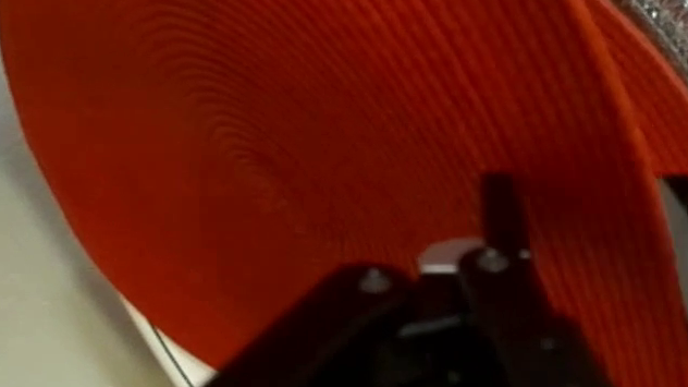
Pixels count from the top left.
Q: What distance separates the point at (x=339, y=134) from the camera?
A: Around 20.2 centimeters.
Q: depth from camera for the point at (x=45, y=191)
A: Around 58.2 centimeters.
Q: Taking 8 centimeters as the threshold, is the point at (x=684, y=278) beyond it from the camera? (Y/N)
A: Y.
Q: What's the range from the camera to the point at (x=507, y=258)?
A: Around 12.6 centimeters.
Q: Estimate the camera's range to the point at (x=216, y=274).
A: Around 29.2 centimeters.
